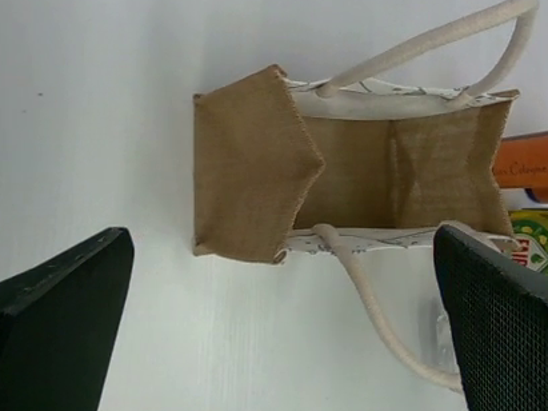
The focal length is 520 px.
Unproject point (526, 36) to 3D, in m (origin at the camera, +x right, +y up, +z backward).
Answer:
(0.152, 0.102, -0.306)

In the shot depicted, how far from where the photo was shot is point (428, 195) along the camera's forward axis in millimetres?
472

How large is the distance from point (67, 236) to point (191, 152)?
12.3cm

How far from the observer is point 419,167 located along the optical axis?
0.483 m

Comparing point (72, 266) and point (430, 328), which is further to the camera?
point (430, 328)

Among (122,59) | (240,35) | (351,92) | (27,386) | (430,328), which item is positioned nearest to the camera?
(27,386)

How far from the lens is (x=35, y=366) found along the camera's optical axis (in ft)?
0.310

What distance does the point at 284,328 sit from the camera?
1.628ft

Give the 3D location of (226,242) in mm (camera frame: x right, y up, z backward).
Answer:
(-37, -28, -405)

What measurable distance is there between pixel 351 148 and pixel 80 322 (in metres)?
0.429

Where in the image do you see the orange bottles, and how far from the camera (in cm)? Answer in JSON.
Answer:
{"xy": [542, 156], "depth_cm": 48.9}

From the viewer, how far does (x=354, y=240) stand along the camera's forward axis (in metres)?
0.360

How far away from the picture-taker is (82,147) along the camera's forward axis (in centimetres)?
41.6

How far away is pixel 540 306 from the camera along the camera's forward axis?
0.091 metres

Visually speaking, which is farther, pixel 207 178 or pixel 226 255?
pixel 207 178

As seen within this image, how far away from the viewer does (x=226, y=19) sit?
1.538 feet

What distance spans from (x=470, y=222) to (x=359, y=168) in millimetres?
128

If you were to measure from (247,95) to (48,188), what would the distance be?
0.571 ft
